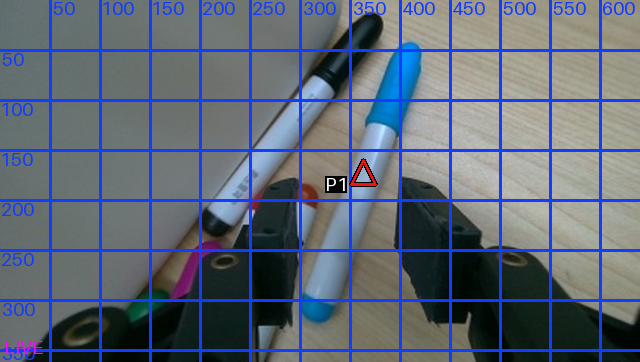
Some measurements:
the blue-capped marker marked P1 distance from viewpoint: 14 centimeters
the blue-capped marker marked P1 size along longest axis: 13 centimeters
